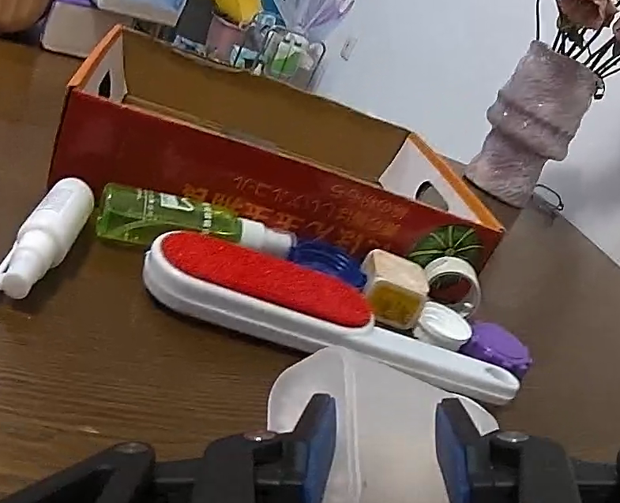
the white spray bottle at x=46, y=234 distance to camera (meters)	0.279
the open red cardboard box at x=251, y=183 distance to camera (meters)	0.379
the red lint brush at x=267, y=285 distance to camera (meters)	0.316
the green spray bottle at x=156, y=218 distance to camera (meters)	0.340
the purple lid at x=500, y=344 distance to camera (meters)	0.395
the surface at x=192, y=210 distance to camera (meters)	0.352
